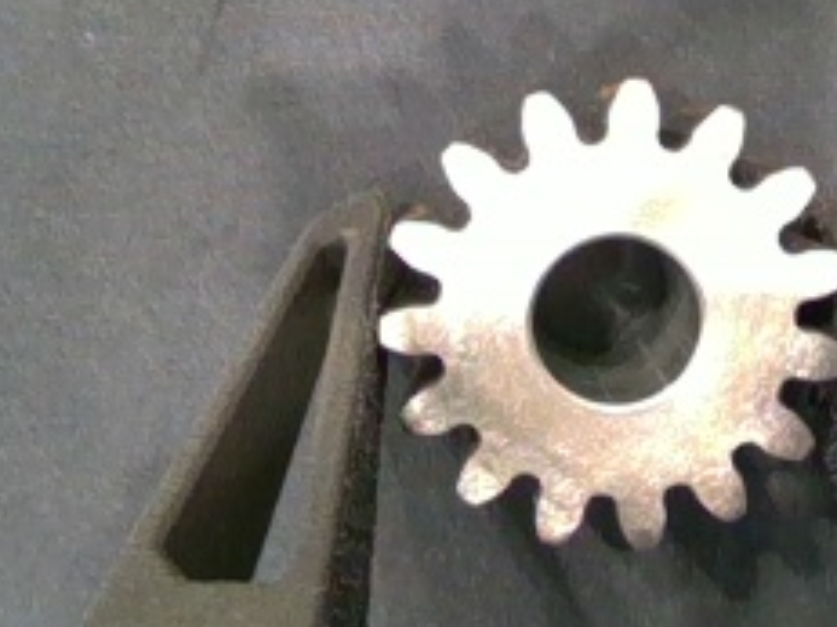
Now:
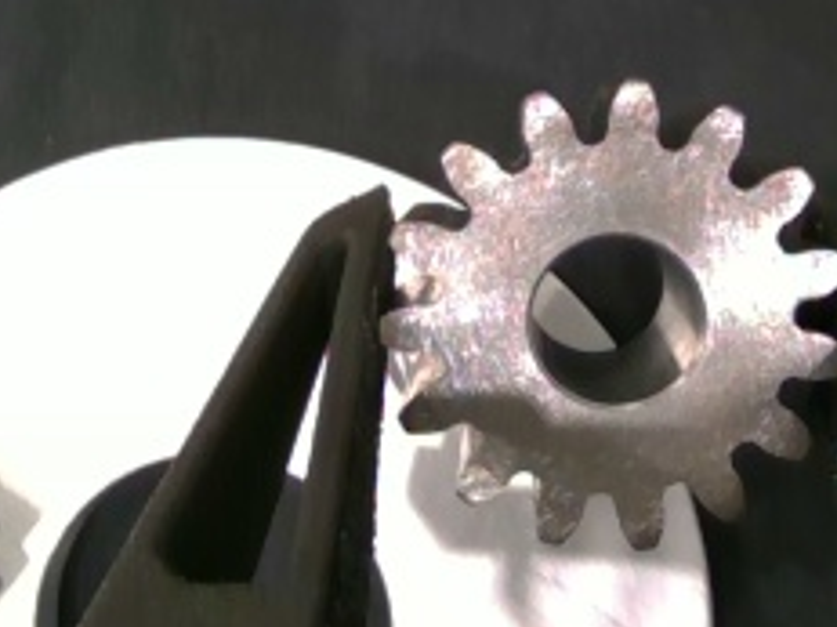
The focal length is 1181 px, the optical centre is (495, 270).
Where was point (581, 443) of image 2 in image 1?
moved
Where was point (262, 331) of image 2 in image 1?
on the gripper
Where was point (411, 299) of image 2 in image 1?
moved
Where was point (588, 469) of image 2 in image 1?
moved
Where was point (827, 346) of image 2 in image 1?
on the gripper
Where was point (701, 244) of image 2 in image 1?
moved
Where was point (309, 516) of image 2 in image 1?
on the gripper
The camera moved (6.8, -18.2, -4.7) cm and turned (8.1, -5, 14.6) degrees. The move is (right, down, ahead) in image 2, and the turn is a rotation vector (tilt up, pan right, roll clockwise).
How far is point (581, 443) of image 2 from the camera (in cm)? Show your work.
Same point in image 1: it moved, so can't triangulate
Depth ≈ 10.5 cm
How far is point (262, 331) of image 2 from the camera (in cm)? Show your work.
Same point in image 1: it moves with the camera, so can't triangulate
Depth ≈ 9.6 cm
